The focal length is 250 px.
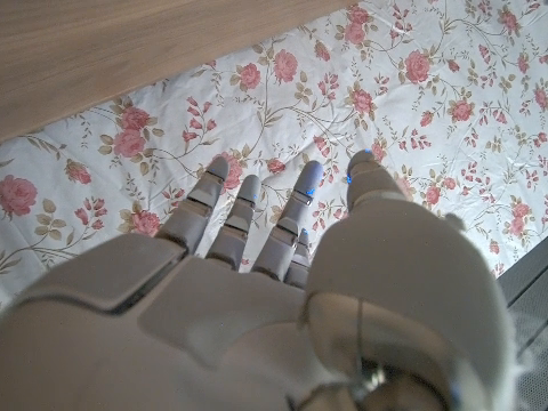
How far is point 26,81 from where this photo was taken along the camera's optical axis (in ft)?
1.218

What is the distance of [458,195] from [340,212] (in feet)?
1.230

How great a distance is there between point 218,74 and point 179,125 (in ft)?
0.446

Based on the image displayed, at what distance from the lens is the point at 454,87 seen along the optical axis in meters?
0.720

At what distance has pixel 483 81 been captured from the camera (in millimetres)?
741

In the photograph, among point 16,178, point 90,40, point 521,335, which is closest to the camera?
point 90,40

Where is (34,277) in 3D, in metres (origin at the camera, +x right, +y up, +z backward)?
(-0.457, -0.129, -0.498)

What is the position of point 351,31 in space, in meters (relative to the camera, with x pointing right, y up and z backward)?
(0.197, 0.407, -0.649)

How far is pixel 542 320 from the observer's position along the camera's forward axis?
1.285 metres

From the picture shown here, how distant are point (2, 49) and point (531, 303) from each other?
2205mm

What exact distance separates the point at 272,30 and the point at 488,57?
0.671m

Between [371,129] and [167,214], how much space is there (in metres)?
0.538

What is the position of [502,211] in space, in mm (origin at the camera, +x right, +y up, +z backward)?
(708, -19, -755)

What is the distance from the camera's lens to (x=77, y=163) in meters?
0.514

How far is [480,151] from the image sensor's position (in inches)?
28.97

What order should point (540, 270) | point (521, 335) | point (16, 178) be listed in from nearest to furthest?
point (16, 178) → point (521, 335) → point (540, 270)

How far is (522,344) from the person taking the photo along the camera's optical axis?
4.046 ft

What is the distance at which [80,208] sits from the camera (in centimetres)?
51.6

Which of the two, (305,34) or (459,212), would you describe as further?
(459,212)

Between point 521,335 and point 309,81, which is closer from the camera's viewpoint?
point 309,81

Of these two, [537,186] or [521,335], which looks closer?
[537,186]

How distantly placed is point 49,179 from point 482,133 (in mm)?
1084

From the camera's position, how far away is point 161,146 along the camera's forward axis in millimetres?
554
